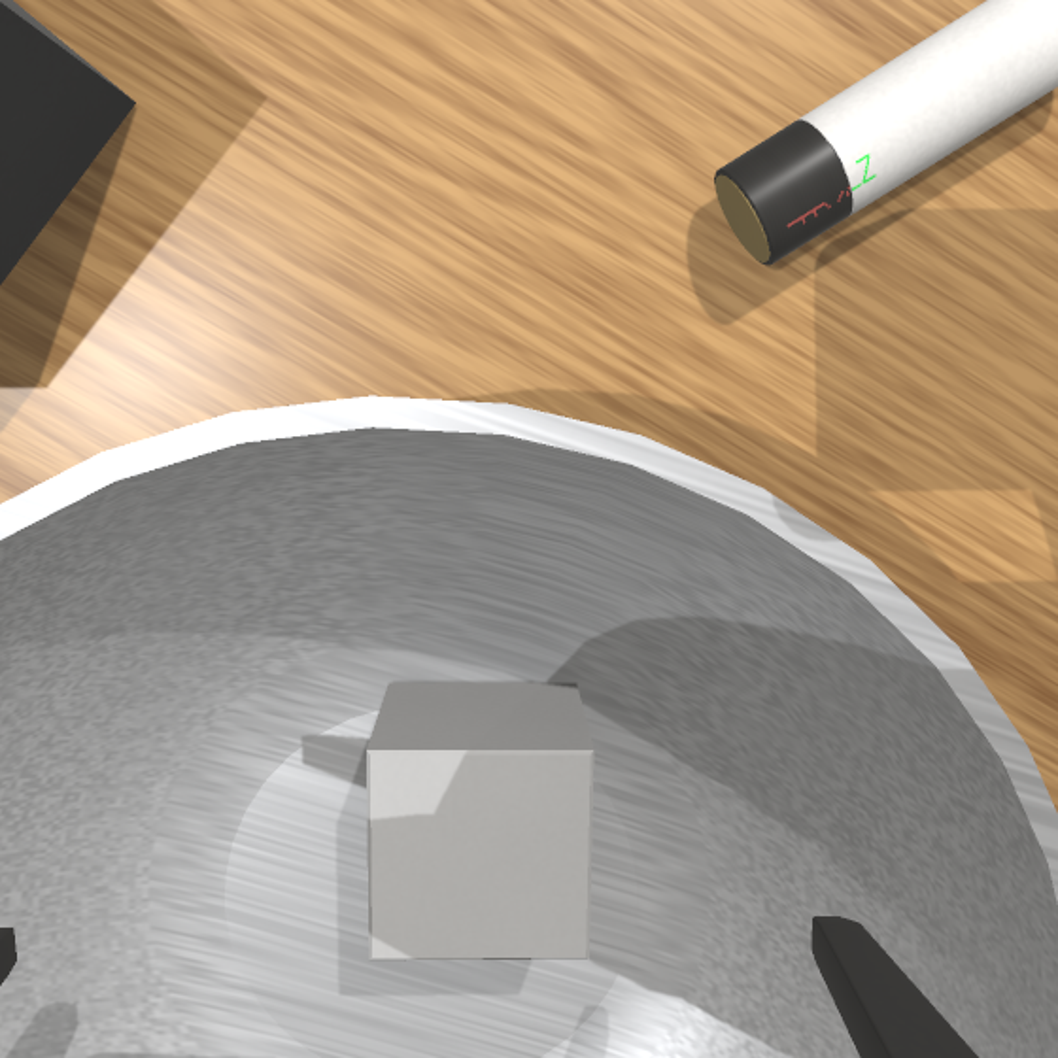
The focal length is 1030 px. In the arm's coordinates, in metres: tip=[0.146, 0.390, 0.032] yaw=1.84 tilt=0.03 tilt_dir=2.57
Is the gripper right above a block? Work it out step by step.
Block: pixel (480, 822)
Where the gripper would land: (432, 813)
Gap right in the picture ≈ 0.006 m
Gap up in the picture ≈ -0.001 m
Picture right, in the arm's axes = (cos(yaw), sin(yaw)) = (cos(1.84), sin(1.84)) = (-0.266, 0.964)
Picture up, in the arm's axes = (-sin(yaw), cos(yaw)) = (-0.964, -0.266)
Move = gap right * picture right + gap up * picture up = 0.006 * (-0.266, 0.964) + (-0.001) * (-0.964, -0.266) = (-0.001, 0.006) m
Goal = tip + move = (0.146, 0.390) + (-0.001, 0.006) = (0.145, 0.396) m
Distance to move = sqrt((-0.001)^2 + 0.006^2) = 0.006 m
Lined up (within 0.02 m)? 0.006 < 0.02, so yes
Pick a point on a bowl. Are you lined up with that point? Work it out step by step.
Bowl: pixel (486, 560)
Where the gripper would land: (432, 813)
Gap right in the picture ≈ 0.006 m
Gap up in the picture ≈ 0.027 m
Picture right, in the arm's axes = (cos(yaw), sin(yaw)) = (cos(1.84), sin(1.84)) = (-0.266, 0.964)
Picture up, in the arm's axes = (-sin(yaw), cos(yaw)) = (-0.964, -0.266)
Move = gap right * picture right + gap up * picture up = 0.006 * (-0.266, 0.964) + 0.027 * (-0.964, -0.266) = (-0.028, -0.001) m
Goal = tip + move = (0.146, 0.390) + (-0.028, -0.001) = (0.118, 0.389) m
Distance to move = sqrt((-0.028)^2 + (-0.001)^2) = 0.028 m
Lined up (within 0.02 m)? 0.028 >= 0.02, so no
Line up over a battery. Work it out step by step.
Battery: pixel (890, 125)
Where the gripper would land: (432, 813)
Gap right in the picture ≈ 0.058 m
Gap up in the picture ≈ 0.082 m
Picture right, in the arm's axes = (cos(yaw), sin(yaw)) = (cos(1.84), sin(1.84)) = (-0.266, 0.964)
Picture up, in the arm's axes = (-sin(yaw), cos(yaw)) = (-0.964, -0.266)
Move = gap right * picture right + gap up * picture up = 0.058 * (-0.266, 0.964) + 0.082 * (-0.964, -0.266) = (-0.094, 0.034) m
Goal = tip + move = (0.146, 0.390) + (-0.094, 0.034) = (0.052, 0.424) m
Distance to move = sqrt((-0.094)^2 + 0.034^2) = 0.100 m
Lined up already (within 0.02 m)? 0.100 >= 0.02, so no
